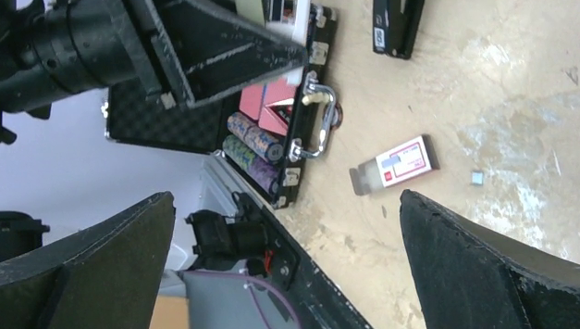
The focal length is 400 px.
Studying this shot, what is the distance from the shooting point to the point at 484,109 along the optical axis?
372 mm

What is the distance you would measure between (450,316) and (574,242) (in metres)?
0.280

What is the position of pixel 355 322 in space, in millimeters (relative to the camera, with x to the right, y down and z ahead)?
(84, 202, 524)

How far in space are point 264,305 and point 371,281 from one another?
10.74 inches

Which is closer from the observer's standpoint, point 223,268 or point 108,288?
point 108,288

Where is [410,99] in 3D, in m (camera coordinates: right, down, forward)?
(0.132, -0.072, 0.442)

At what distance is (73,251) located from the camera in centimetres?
8.9

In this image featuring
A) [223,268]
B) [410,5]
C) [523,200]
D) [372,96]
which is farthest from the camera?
[223,268]

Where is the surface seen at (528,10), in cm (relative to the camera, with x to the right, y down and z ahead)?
(20.2, -13.0, 33.5)

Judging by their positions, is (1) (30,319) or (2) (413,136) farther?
(2) (413,136)

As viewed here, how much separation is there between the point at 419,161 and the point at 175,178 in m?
0.622

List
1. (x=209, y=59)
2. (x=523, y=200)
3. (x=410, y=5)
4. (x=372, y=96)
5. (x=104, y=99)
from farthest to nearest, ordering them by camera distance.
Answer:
(x=104, y=99)
(x=372, y=96)
(x=410, y=5)
(x=523, y=200)
(x=209, y=59)

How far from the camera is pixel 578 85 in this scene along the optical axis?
0.308 meters

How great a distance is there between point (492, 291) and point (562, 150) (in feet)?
0.981

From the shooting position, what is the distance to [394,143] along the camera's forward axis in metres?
0.463

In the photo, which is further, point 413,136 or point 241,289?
point 241,289

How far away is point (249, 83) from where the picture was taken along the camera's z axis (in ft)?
0.853

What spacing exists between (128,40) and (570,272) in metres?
0.232

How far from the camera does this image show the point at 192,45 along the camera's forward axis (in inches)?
9.53

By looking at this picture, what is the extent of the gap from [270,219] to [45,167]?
43.9 centimetres

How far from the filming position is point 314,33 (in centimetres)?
51.5

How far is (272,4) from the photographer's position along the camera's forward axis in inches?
9.94

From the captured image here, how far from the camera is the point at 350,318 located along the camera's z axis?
1.746ft
